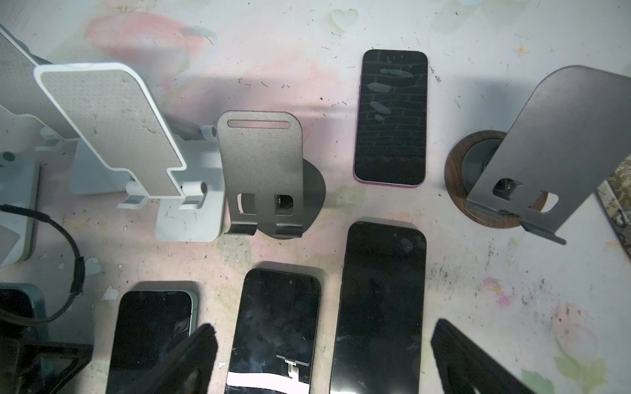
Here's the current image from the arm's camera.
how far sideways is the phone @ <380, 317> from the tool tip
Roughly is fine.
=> 2 inches right
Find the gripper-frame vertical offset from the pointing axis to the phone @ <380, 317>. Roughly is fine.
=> 3 inches down
